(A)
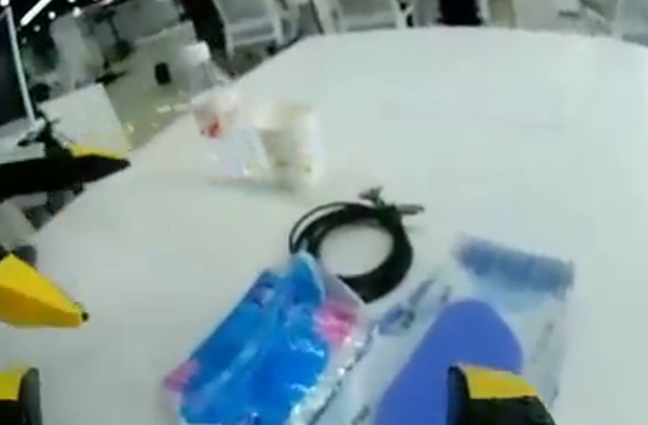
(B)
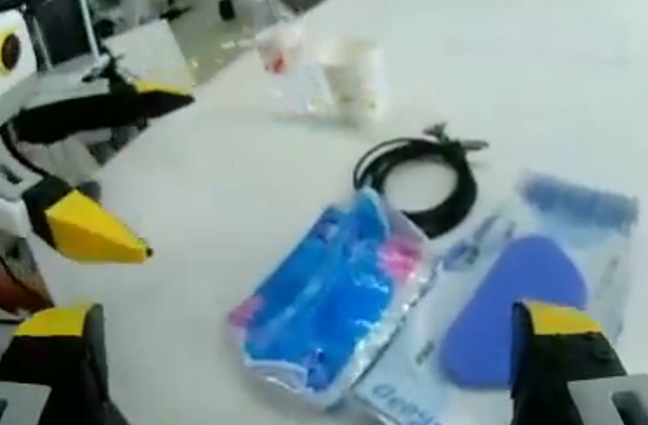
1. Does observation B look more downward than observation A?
yes
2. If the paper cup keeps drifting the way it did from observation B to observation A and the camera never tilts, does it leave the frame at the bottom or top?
bottom
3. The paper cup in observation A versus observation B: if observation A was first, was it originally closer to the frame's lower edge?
yes
